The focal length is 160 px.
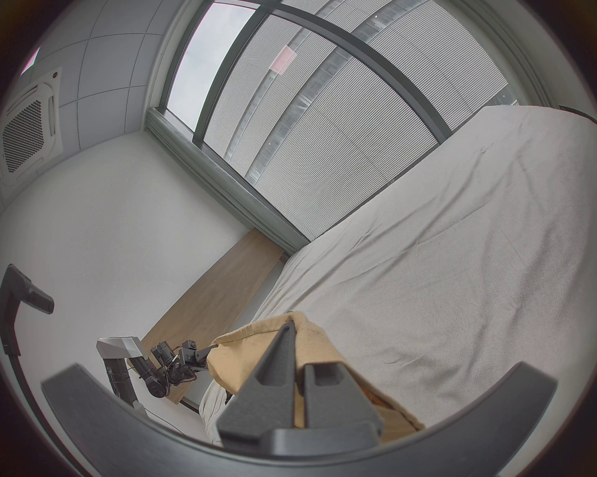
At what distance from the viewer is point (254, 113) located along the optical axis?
1.108 meters

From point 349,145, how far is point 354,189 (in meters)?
0.335

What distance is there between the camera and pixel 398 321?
0.956 ft

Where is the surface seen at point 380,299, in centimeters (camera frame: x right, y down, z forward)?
(21.8, 15.8, 38.0)

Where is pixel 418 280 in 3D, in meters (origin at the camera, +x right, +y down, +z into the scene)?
(0.284, 0.098, 0.321)

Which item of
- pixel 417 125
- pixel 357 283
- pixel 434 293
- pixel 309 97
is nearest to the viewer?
pixel 434 293

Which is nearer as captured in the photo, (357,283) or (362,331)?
(362,331)

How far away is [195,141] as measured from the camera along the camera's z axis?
1378 millimetres

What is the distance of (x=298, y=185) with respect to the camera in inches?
52.65

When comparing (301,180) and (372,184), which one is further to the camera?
(301,180)

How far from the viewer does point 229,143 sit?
1.349 metres

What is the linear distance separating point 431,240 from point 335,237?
677 mm

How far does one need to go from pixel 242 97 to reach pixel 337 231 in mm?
1373

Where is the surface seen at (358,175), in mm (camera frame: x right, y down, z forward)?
(448, -473, 1108)

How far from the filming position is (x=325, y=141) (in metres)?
1.069

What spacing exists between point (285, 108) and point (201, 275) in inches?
56.37

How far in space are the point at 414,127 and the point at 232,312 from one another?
1.788m

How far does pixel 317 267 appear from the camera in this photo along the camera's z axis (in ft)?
2.910

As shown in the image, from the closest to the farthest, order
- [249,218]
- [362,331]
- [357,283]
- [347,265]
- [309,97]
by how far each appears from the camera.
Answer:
[362,331]
[357,283]
[347,265]
[309,97]
[249,218]

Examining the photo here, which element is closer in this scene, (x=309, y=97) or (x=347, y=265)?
(x=347, y=265)

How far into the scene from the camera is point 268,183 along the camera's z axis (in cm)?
143.5

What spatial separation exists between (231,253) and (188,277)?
40.0 cm

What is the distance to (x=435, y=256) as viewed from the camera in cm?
32.1
